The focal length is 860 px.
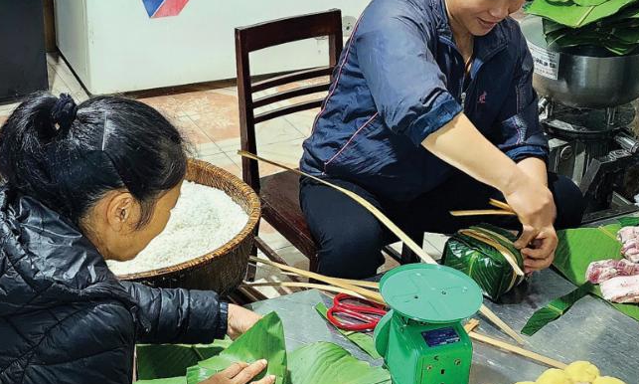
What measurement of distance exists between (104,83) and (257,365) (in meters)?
3.06

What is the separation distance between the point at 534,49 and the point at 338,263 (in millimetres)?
998

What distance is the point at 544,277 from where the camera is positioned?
201 cm

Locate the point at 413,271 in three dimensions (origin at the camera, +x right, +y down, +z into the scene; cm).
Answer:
(18, 15, 160)

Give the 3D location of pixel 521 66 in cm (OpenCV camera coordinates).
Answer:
(54, -33, 230)

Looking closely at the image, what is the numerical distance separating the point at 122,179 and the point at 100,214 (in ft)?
0.25

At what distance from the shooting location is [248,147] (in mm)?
2585

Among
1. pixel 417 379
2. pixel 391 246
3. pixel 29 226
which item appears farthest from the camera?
pixel 391 246

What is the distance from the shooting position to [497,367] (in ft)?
5.57

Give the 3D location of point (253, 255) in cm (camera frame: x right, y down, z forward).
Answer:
(-21, 20, 278)

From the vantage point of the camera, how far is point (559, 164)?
280cm

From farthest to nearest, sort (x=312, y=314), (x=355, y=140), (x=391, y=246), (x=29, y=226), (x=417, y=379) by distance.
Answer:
(x=391, y=246)
(x=355, y=140)
(x=312, y=314)
(x=417, y=379)
(x=29, y=226)

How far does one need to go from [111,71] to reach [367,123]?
2.42 meters

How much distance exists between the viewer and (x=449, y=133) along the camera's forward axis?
6.22 ft

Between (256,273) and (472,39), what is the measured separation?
48.9 inches

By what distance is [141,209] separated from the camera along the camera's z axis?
1.31 meters

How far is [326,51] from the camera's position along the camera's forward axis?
484 cm

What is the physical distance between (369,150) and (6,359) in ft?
3.84

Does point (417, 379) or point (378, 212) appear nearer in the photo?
point (417, 379)

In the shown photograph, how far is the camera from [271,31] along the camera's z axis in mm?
2570

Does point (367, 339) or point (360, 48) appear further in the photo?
point (360, 48)

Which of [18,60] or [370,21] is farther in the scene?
[18,60]

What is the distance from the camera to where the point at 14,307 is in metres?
1.22
